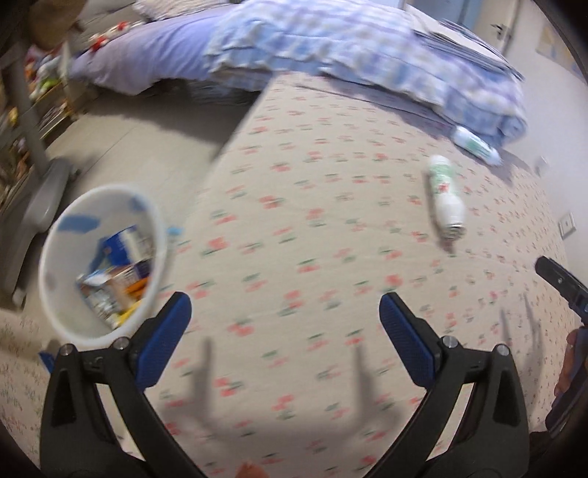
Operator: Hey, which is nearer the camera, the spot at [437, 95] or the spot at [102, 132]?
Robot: the spot at [437, 95]
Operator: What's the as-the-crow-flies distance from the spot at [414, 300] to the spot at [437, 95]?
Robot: 31.7cm
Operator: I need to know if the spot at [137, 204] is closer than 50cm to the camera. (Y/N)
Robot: Y
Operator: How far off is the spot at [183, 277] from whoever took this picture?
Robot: 16.3cm
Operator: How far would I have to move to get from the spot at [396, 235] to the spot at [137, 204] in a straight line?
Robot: 27.9cm
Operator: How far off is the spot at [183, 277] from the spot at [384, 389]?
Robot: 18.0cm
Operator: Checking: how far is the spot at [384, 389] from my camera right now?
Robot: 12.8cm
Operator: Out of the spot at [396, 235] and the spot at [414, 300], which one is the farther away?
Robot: the spot at [396, 235]
